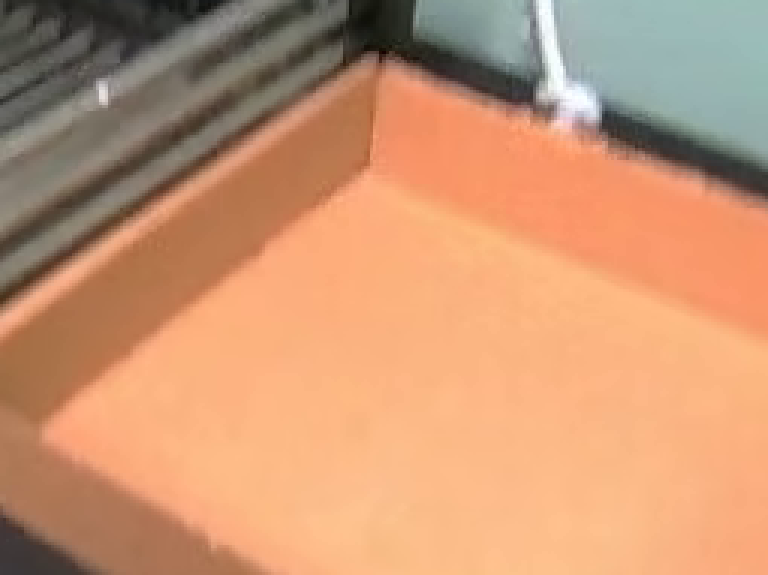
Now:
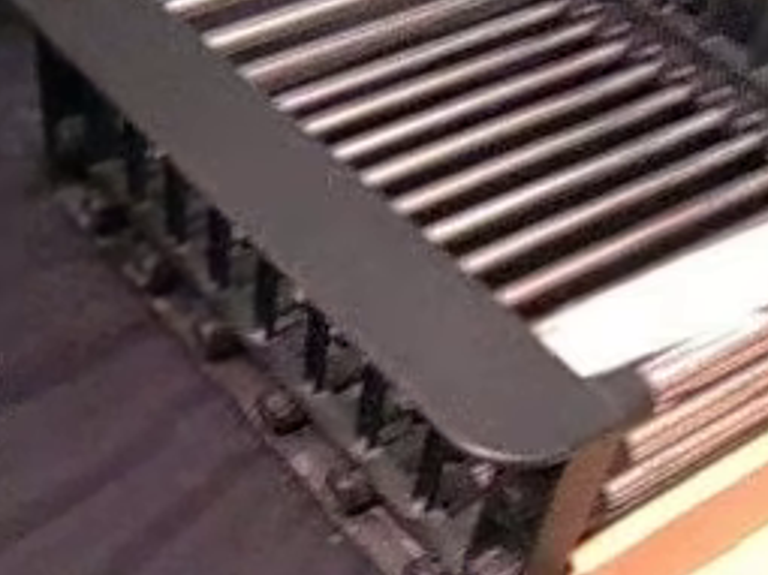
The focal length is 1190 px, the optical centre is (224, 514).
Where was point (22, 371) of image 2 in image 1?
out of view
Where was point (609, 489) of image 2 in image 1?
out of view
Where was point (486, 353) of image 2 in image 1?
out of view
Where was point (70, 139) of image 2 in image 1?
out of view
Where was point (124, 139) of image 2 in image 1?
out of view
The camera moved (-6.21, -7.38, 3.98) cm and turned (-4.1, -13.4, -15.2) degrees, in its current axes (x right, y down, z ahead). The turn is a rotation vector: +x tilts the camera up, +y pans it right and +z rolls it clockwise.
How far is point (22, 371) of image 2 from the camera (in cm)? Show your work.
Match in image 1: out of view, so can't triangulate
Depth ≈ 33.8 cm
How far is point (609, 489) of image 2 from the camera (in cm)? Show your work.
Match in image 1: out of view, so can't triangulate
Depth ≈ 24.8 cm
